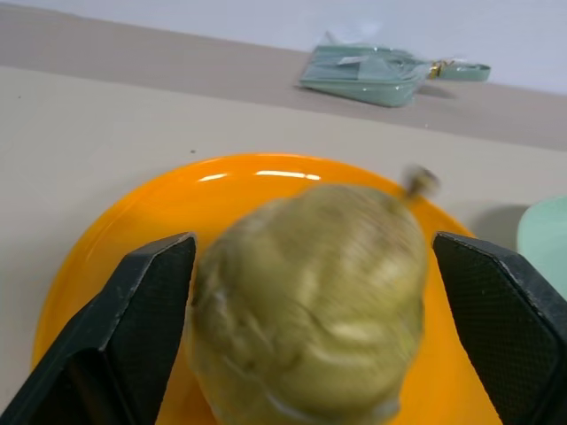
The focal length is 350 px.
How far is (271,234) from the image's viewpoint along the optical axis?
82mm

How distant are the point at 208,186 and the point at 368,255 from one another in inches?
5.31

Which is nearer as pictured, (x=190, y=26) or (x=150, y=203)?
(x=150, y=203)

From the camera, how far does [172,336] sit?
0.269 ft

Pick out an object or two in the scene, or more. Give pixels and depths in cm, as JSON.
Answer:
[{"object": "pear", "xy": [310, 297], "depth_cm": 7.0}, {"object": "yellow plate", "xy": [134, 230], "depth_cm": 16.0}]

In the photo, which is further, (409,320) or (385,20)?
(385,20)

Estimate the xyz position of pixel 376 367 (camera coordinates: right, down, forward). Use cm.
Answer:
(1.9, 3.1, 7.0)

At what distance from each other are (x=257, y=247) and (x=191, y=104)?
0.808ft

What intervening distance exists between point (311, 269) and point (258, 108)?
0.847ft

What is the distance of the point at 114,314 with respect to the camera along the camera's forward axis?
0.06m

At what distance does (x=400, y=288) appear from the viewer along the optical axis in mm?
75

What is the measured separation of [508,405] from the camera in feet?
0.23

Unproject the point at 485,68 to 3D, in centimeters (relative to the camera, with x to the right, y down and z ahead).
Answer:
(22.0, -15.9, 37.5)

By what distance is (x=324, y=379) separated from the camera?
0.07 m

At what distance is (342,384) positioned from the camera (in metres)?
0.07

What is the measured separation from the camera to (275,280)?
0.07 metres

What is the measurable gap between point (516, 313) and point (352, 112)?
29.5 centimetres

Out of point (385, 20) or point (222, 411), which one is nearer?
point (222, 411)
